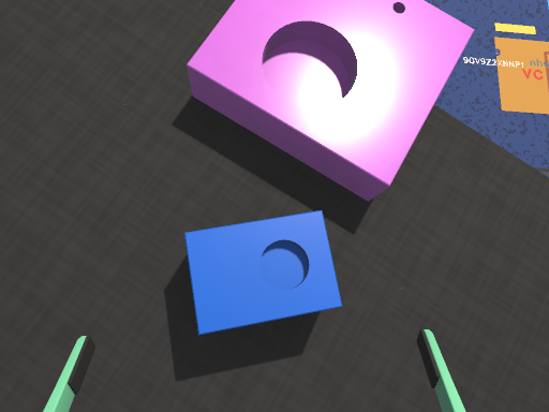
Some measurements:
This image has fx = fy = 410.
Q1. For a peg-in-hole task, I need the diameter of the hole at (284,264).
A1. 2.1 cm

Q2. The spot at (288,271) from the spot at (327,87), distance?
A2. 10.3 cm

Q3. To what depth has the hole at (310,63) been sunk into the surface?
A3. 1.6 cm

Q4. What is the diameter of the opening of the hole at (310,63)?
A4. 4.8 cm

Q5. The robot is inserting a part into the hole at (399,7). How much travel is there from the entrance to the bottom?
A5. 0.6 cm

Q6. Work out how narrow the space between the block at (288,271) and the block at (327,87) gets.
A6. 2.9 cm

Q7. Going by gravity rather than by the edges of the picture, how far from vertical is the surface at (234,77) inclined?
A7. 90°

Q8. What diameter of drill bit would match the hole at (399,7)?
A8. 0.7 cm

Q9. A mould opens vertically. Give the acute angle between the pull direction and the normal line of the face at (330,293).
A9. 0°

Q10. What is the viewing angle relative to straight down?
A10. 14°

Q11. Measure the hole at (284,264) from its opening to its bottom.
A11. 0.5 cm

